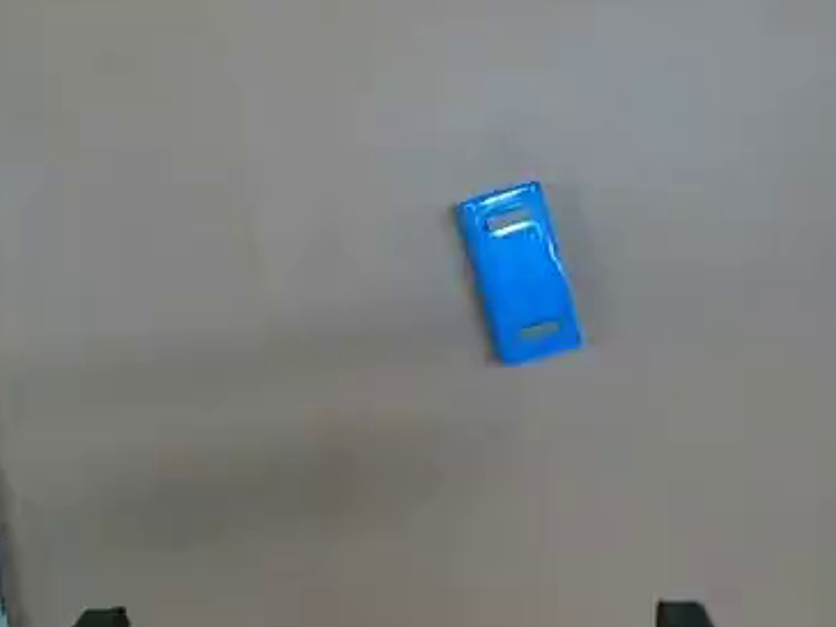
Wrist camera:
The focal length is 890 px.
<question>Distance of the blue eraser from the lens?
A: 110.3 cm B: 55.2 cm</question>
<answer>B</answer>
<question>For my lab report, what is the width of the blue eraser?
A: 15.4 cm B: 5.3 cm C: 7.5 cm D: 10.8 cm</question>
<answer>B</answer>
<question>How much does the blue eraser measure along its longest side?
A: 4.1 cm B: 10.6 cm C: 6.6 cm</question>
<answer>B</answer>
